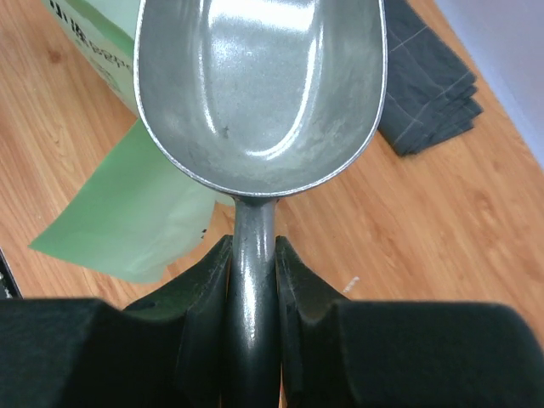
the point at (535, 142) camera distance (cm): 54
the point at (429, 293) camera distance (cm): 41
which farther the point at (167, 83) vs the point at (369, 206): point at (369, 206)
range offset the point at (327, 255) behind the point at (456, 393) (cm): 36
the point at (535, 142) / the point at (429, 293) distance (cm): 35
